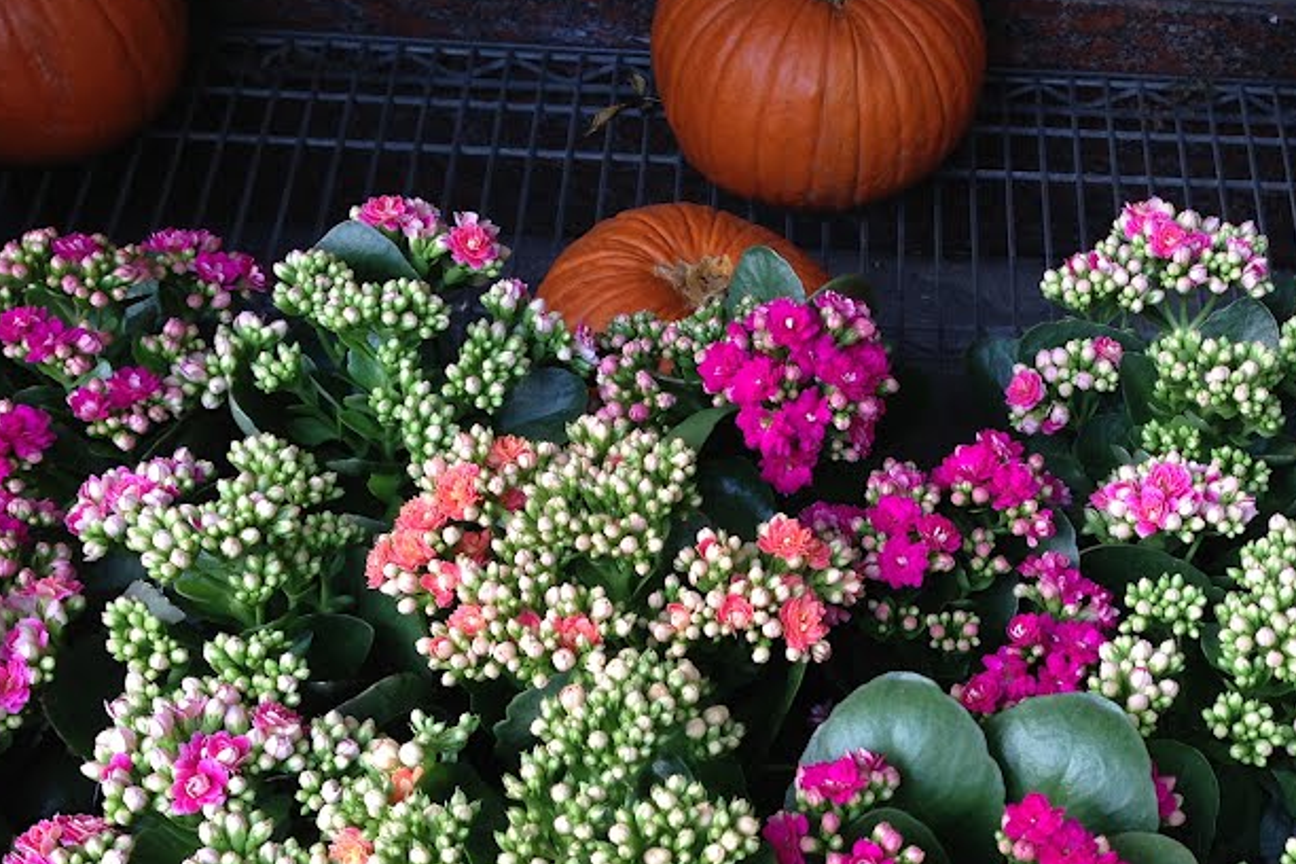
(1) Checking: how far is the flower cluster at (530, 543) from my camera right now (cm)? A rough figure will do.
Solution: 61 centimeters
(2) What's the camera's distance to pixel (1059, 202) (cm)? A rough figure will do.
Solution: 102 centimeters
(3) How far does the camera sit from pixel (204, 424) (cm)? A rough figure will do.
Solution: 68 centimeters
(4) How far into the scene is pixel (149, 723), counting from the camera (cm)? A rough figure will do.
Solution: 59 centimeters
